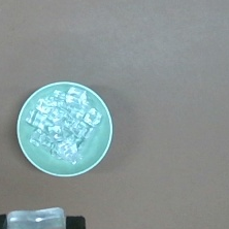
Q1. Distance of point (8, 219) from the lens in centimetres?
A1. Point (8, 219) sits about 15.2 cm away.

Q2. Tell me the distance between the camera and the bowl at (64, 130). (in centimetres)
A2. The camera is 59.0 cm from the bowl at (64, 130).

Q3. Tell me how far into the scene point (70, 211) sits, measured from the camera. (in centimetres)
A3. 62.8 cm from the camera.

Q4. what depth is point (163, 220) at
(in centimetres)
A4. It's roughly 64.4 cm from the lens.

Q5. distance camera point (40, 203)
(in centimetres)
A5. Looks like 62.2 cm.

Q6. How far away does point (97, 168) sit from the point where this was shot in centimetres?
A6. Maybe 62.5 cm.

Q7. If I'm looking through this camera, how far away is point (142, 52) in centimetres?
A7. Maybe 61.4 cm.

